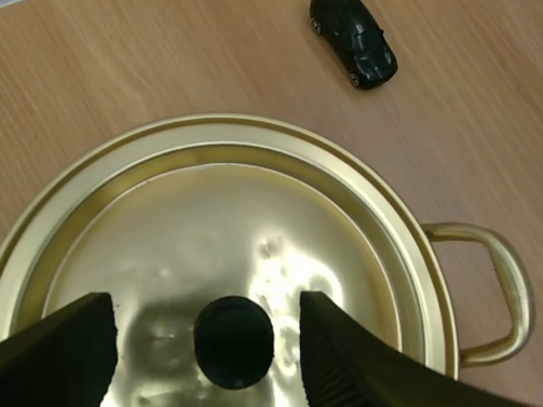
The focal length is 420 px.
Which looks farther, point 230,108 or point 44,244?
point 230,108

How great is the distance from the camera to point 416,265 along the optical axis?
6.49 inches

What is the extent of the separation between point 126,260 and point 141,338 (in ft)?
0.09

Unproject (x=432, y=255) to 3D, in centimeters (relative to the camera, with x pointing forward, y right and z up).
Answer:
(16.5, 6.2, -2.0)

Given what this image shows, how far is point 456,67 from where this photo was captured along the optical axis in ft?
0.92

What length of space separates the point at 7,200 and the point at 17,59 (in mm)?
83

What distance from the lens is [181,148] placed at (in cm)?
16.3

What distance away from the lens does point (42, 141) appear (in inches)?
8.85

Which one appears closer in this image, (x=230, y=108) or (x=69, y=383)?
(x=69, y=383)

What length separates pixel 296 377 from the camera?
14.9 cm

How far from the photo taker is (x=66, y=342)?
9.1 cm

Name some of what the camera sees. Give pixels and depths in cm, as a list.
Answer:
- black knob (234, 339): 13.7 cm
- pot (158, 226): 15.6 cm

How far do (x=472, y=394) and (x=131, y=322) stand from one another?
114mm

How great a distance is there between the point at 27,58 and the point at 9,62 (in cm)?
1.0

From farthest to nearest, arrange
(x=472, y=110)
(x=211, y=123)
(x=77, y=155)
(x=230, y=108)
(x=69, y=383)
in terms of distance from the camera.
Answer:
(x=472, y=110), (x=230, y=108), (x=77, y=155), (x=211, y=123), (x=69, y=383)

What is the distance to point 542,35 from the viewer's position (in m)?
0.30

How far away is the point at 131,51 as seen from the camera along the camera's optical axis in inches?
9.65

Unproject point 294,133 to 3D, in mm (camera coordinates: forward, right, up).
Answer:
(171, 9, 28)
